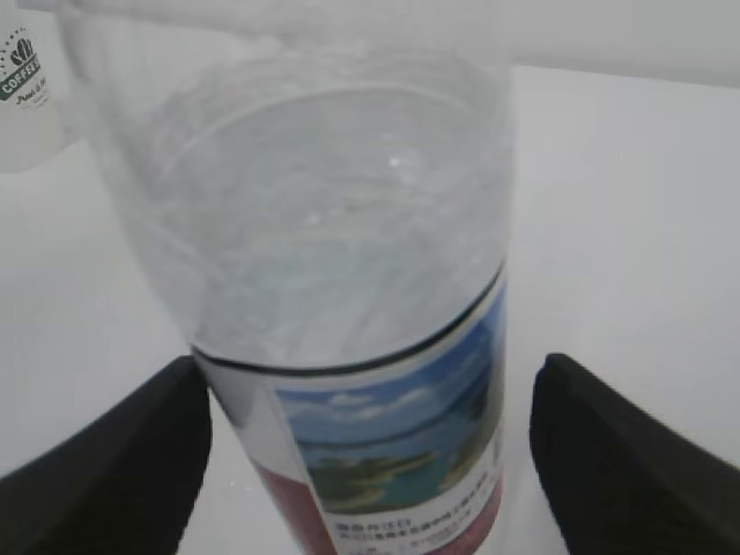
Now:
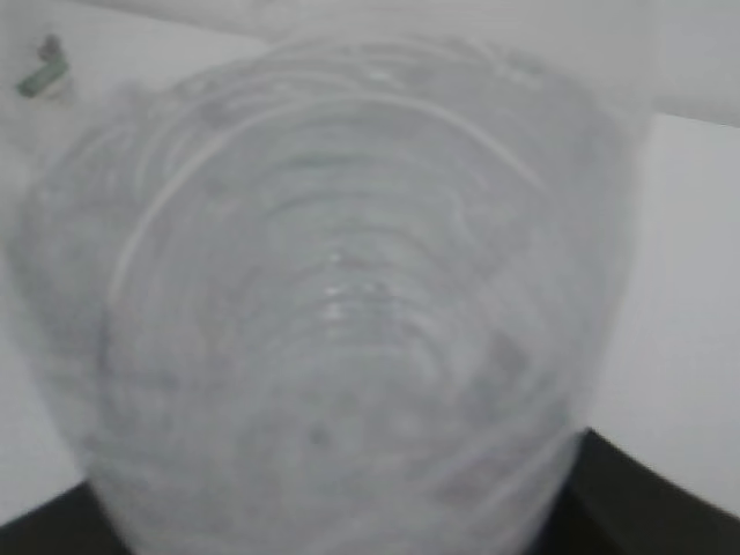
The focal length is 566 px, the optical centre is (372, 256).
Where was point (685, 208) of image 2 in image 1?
[620, 156]
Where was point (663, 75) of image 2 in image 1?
[596, 41]
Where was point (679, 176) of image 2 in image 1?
[614, 128]
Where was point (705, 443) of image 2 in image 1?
[644, 340]
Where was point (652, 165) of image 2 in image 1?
[591, 121]
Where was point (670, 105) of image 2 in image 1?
[604, 68]
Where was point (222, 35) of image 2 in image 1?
[182, 29]
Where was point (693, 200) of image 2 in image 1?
[627, 148]
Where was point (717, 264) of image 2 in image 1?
[649, 199]
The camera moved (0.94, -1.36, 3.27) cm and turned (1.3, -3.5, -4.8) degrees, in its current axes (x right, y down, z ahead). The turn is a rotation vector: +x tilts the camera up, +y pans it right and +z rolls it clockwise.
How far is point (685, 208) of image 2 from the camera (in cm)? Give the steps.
Match in image 1: (620, 156)
Lens distortion: small
With the camera's turn undone = (620, 156) rotated by (-1.3, 3.5, 4.8) degrees = (669, 189)
Disparity in y = 189 − 208 = -19 px
Pixels from centre = 189 − 256 = -67 px
Depth = (focal length × move down − pixels from centre × move ahead) ÷ disparity = (566 × (-1.36) − (-67) × 3.27) ÷ (-19) = (-769.76 − (-219.09)) ÷ (-19) = -550.67 ÷ (-19) = 29.0 cm
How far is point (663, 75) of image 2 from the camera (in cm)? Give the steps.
Match in image 1: (596, 41)
Lens distortion: small
With the camera's turn undone = (596, 41) rotated by (-1.3, 3.5, 4.8) degrees = (652, 71)
Disparity in x = 652 − 663 = -11 px
Pixels from centre = 652 − 372 = 280 px
Depth = (focal length × move right − pixels from centre × move ahead) ÷ disparity = (566 × 0.94 − 280 × 3.27) ÷ (-11) = (532.04 − 915.6) ÷ (-11) = -383.56 ÷ (-11) = 34.9 cm
